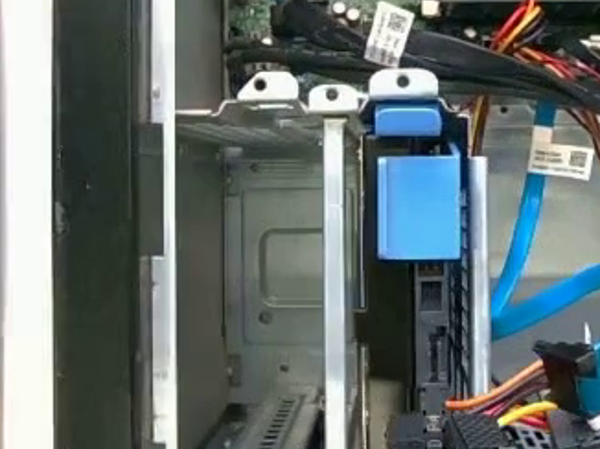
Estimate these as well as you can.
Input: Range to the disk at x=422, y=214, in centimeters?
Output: Looks like 18.3 centimeters.
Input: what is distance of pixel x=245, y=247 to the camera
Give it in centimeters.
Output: Pixel x=245, y=247 sits about 34.7 centimeters away.
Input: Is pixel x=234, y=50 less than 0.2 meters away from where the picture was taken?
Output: No.
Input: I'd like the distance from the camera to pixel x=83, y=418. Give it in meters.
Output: Looks like 0.179 meters.
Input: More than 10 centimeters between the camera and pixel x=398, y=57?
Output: Yes.
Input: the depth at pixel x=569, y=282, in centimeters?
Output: 22.7 centimeters.
